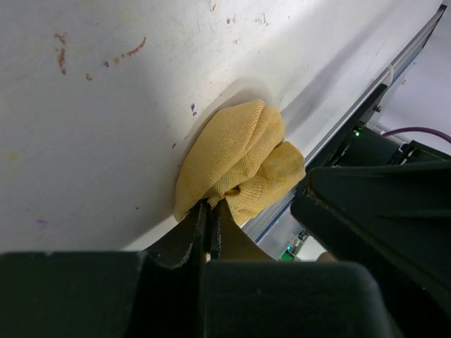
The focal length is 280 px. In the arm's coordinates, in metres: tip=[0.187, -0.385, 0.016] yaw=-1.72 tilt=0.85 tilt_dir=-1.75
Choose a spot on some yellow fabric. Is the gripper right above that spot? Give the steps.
Yellow fabric: at (238, 162)
Spot straight below the gripper: (200, 193)
Gap right in the image ≈ 0.009 m
Gap up in the image ≈ 0.033 m
Image right, in the arm's axes = (cos(yaw), sin(yaw)) = (cos(-1.72), sin(-1.72)) = (-0.149, -0.989)
Image up, in the arm's axes = (-sin(yaw), cos(yaw)) = (0.989, -0.149)
Move = gap right × image right + gap up × image up = 0.009 × (-0.149, -0.989) + 0.033 × (0.989, -0.149) = (0.031, -0.014) m
New position = tip + move = (0.187, -0.385) + (0.031, -0.014) = (0.218, -0.399) m
Distance to move = √(0.031² + (-0.014)²) = 0.034 m
Lined up (within 0.02 m)? 0.034 ≥ 0.02, so no
